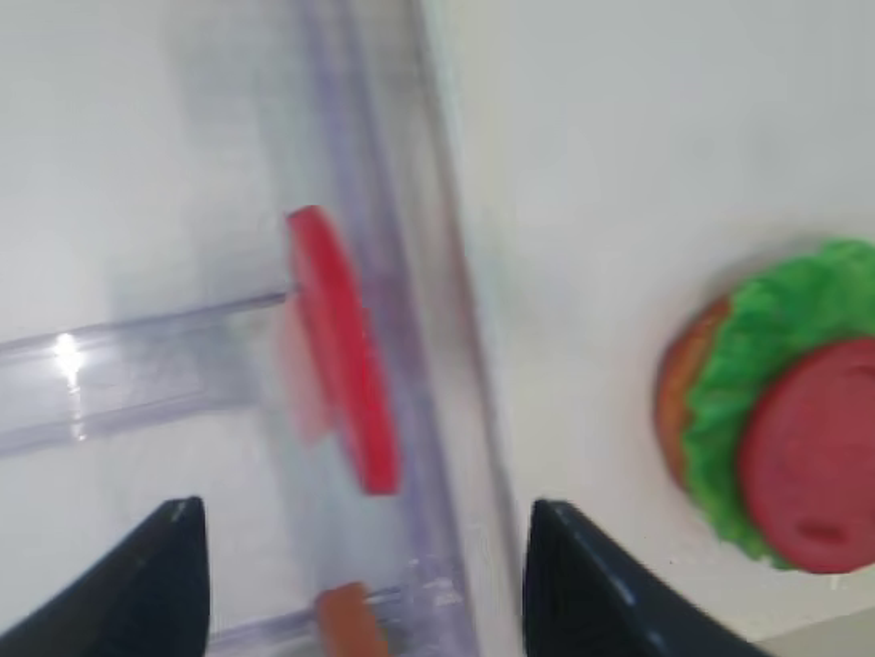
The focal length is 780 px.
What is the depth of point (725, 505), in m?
0.274
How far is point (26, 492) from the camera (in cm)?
24.8
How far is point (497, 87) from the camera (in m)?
0.250
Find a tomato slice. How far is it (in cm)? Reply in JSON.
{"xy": [805, 460], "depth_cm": 26.4}
